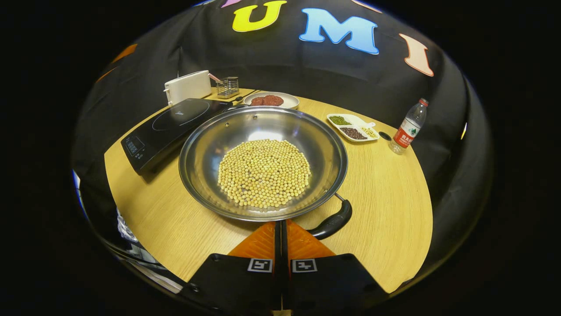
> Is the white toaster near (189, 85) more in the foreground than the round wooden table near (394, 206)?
No.
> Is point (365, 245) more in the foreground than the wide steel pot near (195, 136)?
Yes.
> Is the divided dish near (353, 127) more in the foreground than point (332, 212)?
No.
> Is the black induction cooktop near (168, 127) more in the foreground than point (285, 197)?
No.
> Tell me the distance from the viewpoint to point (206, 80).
~49.3 centimetres.
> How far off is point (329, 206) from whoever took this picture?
~21.7 centimetres.
